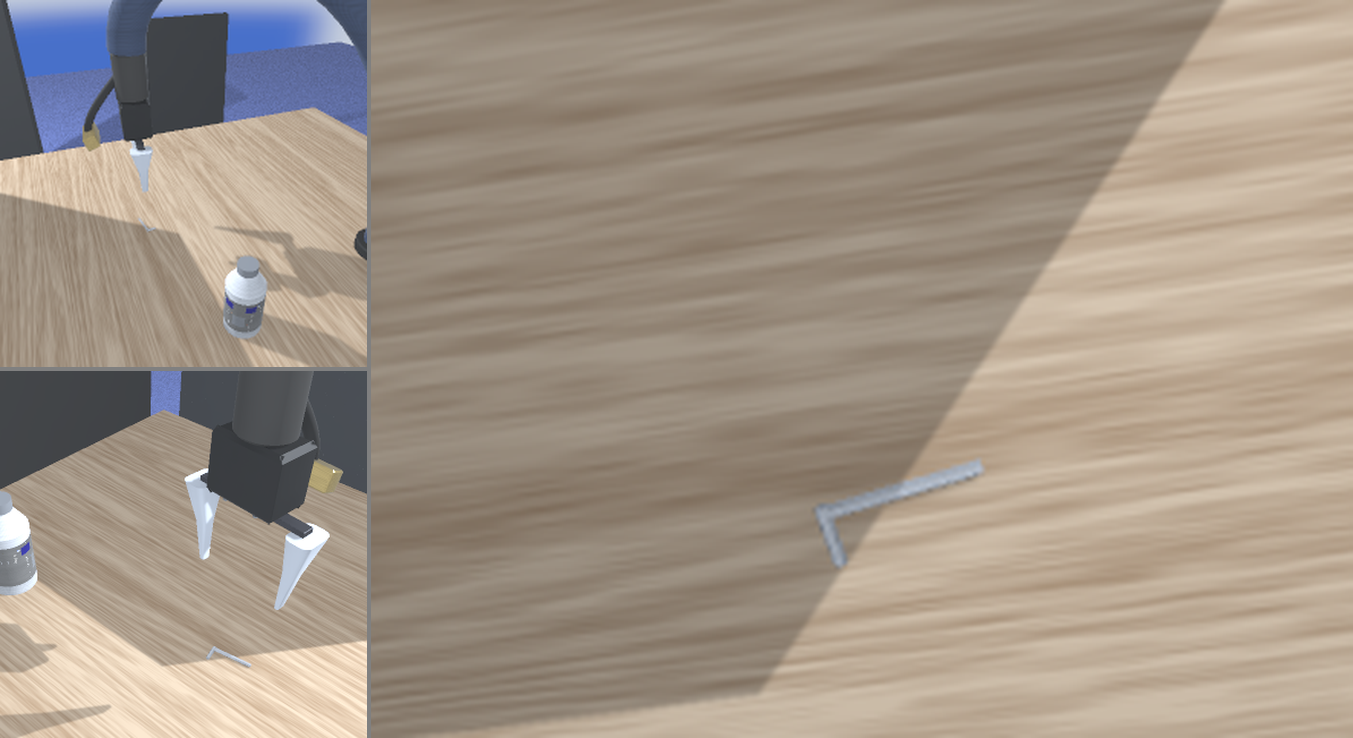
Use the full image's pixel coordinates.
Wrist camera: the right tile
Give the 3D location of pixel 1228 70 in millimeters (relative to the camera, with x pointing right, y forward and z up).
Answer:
(87, 195, 66)

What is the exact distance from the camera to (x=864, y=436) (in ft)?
0.694

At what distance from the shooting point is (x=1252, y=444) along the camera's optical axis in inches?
8.26

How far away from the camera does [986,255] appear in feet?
0.666

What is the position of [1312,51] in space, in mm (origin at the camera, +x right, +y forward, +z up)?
(106, 194, 70)

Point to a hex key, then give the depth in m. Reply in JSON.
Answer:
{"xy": [883, 497], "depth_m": 0.210}

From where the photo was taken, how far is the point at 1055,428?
210mm

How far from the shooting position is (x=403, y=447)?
0.703ft

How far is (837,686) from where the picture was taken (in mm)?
225

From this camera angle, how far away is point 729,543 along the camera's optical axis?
0.217 m

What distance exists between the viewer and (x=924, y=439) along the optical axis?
8.32 inches
